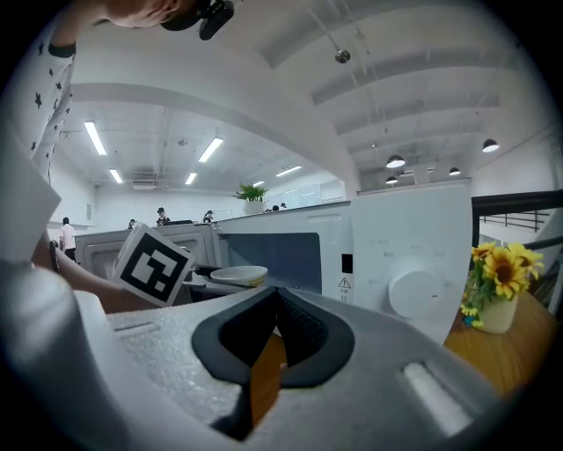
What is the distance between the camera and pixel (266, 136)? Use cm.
171.1 cm
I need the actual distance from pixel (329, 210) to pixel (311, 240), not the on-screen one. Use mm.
300 mm
